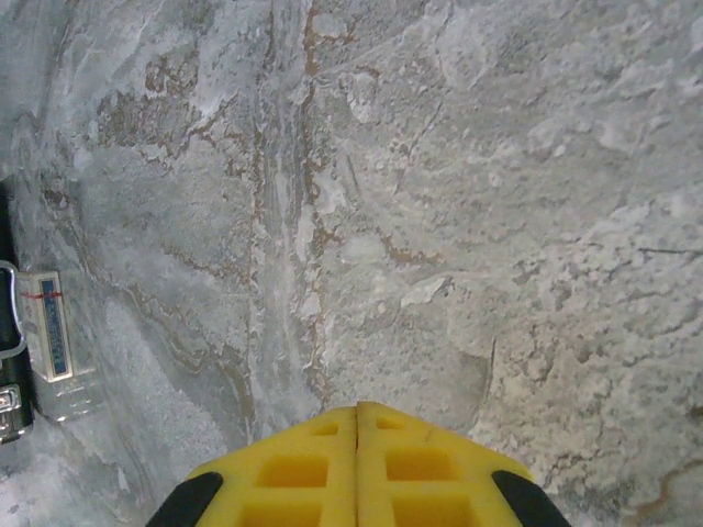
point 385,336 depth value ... 4.5 in
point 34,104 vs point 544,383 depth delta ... 9.8 in
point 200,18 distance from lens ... 6.2 in
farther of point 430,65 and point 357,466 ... Point 430,65
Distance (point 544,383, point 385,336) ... 1.6 in
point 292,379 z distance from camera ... 5.8 in
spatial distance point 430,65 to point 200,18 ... 4.2 in
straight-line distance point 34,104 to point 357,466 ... 15.8 in
